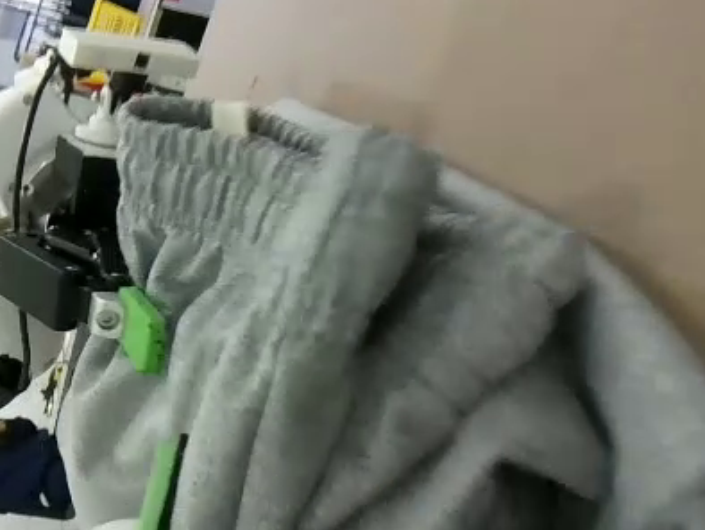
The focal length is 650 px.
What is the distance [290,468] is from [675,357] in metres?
0.056

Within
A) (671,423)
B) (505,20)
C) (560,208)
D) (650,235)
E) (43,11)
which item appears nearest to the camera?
(671,423)

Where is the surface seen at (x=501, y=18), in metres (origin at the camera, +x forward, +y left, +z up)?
(0.184, -0.046, 0.074)

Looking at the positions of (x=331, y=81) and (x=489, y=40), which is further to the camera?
(x=331, y=81)

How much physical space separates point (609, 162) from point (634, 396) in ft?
0.221

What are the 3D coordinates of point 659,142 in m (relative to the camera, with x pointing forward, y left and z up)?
(0.122, -0.063, 0.025)

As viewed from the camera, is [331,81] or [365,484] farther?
[331,81]

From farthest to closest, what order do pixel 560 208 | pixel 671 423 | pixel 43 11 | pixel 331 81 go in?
1. pixel 43 11
2. pixel 331 81
3. pixel 560 208
4. pixel 671 423

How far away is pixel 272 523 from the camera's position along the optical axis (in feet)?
0.274

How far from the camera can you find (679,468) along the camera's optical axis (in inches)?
2.86

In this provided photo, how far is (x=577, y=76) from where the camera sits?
0.149 m

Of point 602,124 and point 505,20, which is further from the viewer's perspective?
point 505,20

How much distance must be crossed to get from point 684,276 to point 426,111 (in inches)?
4.77

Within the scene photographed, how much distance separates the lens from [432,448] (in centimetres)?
8.5

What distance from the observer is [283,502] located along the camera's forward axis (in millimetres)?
84

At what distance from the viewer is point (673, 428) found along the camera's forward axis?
0.250ft

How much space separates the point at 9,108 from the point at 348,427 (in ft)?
1.107

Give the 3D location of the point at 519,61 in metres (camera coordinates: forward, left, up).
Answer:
(0.172, -0.048, 0.056)

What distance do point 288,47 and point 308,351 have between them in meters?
0.330

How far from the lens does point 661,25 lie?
0.126 meters

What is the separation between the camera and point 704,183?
4.33 inches

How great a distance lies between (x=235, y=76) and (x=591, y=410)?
47.0 centimetres

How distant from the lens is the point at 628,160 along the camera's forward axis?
0.422 ft
